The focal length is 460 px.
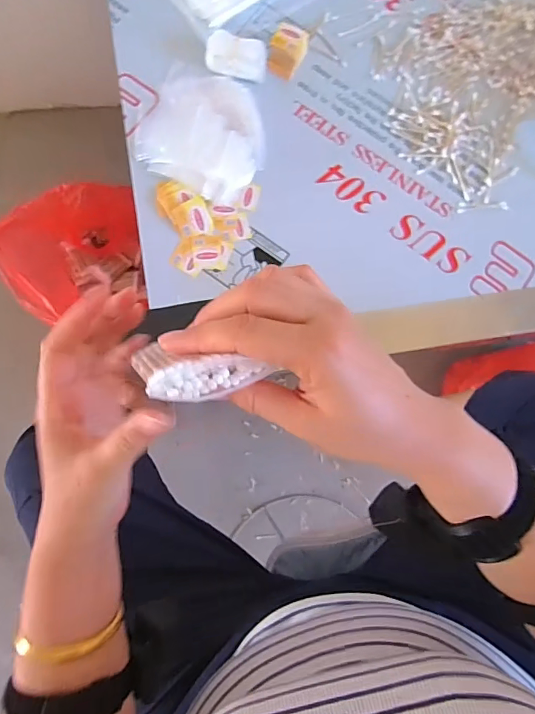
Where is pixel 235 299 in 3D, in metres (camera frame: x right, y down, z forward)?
(-0.017, -0.030, 0.240)

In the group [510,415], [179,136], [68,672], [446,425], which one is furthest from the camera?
[179,136]

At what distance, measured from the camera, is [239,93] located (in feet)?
2.180

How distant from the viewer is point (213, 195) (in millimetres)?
632

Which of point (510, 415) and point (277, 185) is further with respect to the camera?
point (277, 185)

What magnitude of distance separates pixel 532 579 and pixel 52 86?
4.819 ft

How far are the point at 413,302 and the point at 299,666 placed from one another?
500 millimetres

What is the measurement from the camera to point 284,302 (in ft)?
0.769

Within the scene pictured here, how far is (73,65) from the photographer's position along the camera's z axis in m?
1.211

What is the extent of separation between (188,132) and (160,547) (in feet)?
1.800

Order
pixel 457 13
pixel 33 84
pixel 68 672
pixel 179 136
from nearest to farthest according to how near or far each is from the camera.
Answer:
pixel 68 672
pixel 179 136
pixel 457 13
pixel 33 84

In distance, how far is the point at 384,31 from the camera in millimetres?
711

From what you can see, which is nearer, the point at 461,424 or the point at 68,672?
the point at 461,424

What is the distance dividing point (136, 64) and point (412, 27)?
427mm

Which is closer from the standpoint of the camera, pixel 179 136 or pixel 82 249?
pixel 179 136

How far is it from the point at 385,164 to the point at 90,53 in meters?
0.964

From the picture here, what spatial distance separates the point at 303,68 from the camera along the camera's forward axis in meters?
0.691

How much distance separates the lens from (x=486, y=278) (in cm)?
65.7

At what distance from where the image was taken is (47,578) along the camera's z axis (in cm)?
28.4

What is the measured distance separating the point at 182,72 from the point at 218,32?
0.074 m

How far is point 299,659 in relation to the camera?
34.1 centimetres

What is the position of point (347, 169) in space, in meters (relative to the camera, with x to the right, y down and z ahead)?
(0.116, -0.271, 0.668)

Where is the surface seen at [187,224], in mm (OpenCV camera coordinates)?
(-109, -180, 627)
